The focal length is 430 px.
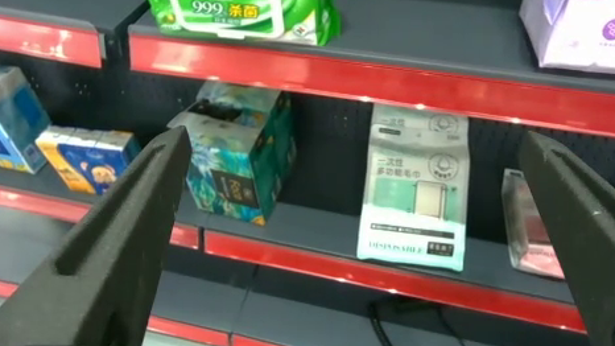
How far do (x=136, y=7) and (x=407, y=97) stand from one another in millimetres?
322

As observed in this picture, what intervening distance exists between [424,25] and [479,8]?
8.4cm

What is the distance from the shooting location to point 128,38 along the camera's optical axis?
48.4 centimetres

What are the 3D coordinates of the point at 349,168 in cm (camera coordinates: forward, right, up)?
(83.1, 8.2, 0.8)

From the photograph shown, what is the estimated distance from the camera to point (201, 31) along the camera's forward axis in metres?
0.44

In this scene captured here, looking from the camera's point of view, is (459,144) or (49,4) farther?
(459,144)

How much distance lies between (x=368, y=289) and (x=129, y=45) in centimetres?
76.3

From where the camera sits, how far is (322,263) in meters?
0.71

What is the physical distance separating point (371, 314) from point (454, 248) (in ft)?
1.23

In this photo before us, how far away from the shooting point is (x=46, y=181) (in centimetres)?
80.0

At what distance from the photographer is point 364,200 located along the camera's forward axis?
2.323 feet

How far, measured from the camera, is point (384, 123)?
0.75 m

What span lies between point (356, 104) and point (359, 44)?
0.37 meters

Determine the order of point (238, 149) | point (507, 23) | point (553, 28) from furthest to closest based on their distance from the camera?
point (238, 149)
point (507, 23)
point (553, 28)

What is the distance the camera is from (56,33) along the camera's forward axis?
0.48 meters

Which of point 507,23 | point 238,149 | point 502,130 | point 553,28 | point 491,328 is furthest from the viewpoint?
point 491,328

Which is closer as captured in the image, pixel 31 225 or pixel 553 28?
pixel 553 28

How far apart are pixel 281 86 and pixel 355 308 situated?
2.268 feet

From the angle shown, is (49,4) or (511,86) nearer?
(511,86)

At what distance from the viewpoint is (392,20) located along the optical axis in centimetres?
47.7

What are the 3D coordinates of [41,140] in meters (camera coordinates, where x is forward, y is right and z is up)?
(0.696, -0.419, 0.051)

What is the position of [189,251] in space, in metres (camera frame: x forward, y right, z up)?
(1.076, -0.288, -0.193)

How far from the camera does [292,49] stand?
1.452 feet
